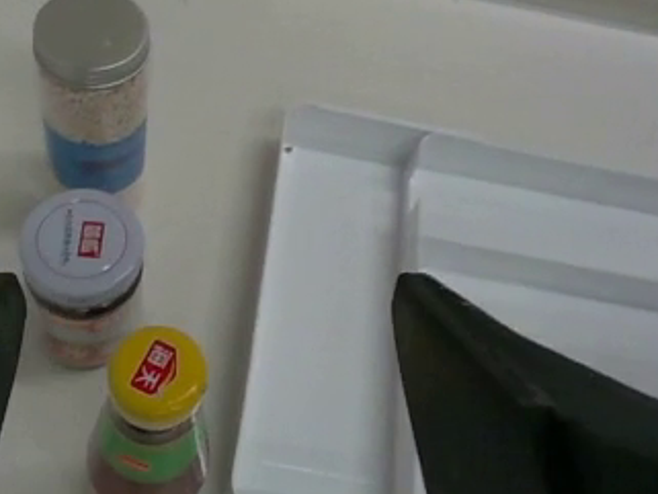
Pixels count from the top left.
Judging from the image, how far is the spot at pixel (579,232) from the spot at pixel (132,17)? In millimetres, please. The spot at pixel (132,17) lies at a distance from the spot at pixel (579,232) of about 342 millimetres.
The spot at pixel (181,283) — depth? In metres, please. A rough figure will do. Relative to the camera, the spot at pixel (181,283) sits at a depth of 0.49 metres.
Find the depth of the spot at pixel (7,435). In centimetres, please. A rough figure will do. The range from the camera to the spot at pixel (7,435) is 42 centimetres.
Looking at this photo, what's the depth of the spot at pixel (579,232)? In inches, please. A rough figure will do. The distance from the camera to the spot at pixel (579,232) is 23 inches.
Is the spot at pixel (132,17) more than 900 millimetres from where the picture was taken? No.
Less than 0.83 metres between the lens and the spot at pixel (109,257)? Yes.
